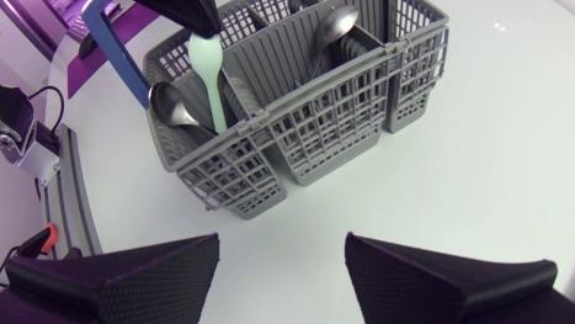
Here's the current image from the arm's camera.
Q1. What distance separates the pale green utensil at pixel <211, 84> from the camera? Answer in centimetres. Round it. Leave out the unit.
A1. 19

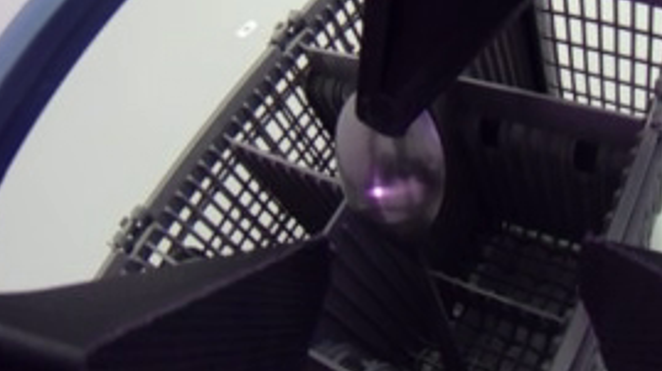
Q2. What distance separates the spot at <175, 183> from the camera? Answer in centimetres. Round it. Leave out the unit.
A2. 20

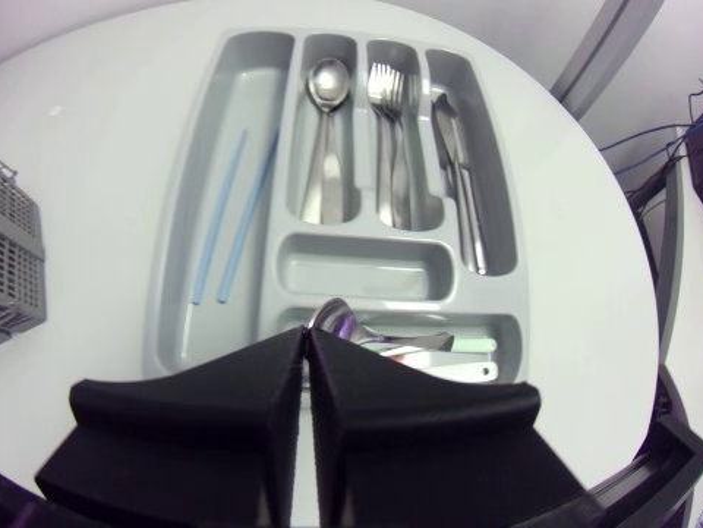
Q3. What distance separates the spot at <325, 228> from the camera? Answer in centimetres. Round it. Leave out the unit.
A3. 23

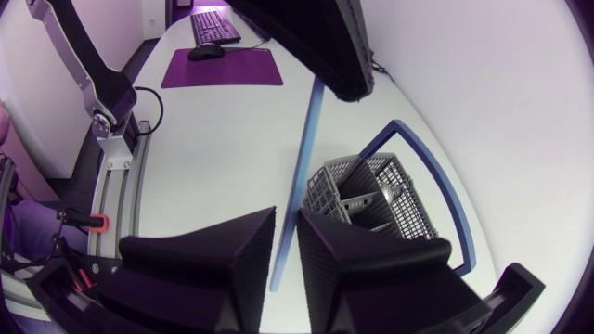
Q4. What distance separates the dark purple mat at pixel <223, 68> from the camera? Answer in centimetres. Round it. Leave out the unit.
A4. 58

